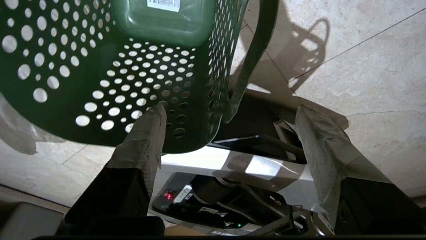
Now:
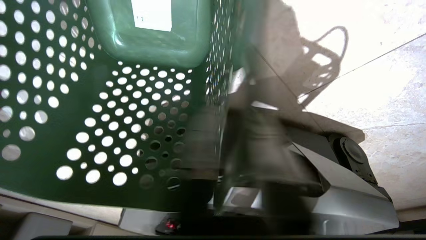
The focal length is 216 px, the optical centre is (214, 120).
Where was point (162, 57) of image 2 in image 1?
[169, 37]
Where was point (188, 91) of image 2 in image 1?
[192, 64]
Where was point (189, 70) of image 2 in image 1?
[193, 49]
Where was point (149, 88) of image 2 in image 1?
[157, 61]
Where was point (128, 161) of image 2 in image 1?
[139, 115]
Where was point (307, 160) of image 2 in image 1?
[295, 137]
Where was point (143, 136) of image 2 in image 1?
[152, 96]
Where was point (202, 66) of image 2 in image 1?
[204, 45]
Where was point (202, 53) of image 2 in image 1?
[205, 34]
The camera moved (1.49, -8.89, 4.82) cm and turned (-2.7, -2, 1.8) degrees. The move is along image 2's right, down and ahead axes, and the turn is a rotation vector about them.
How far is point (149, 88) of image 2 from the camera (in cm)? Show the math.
Same point in image 1: (157, 61)
Lens distortion: small
Without the rotation = (157, 61) rotated by (2.7, 2, -1.8) degrees = (162, 52)
Shift in y = 52 − 88 = -36 px
Pixels from centre = 52 − 120 = -68 px
Depth = (focal length × move down − pixels from centre × move ahead) ÷ shift = (216 × (-8.89) − (-68) × 4.82) ÷ (-36) = (-1920.24 − (-327.76)) ÷ (-36) = -1592.48 ÷ (-36) = 44.2 cm
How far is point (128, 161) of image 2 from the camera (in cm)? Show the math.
Same point in image 1: (139, 115)
Lens distortion: small
Without the rotation = (139, 115) rotated by (2.7, 2, -1.8) degrees = (147, 107)
Shift in y = 107 − 161 = -54 px
Pixels from centre = 107 − 120 = -13 px
Depth = (focal length × move down − pixels from centre × move ahead) ÷ shift = (216 × (-8.89) − (-13) × 4.82) ÷ (-54) = (-1920.24 − (-62.66)) ÷ (-54) = -1857.58 ÷ (-54) = 34.4 cm
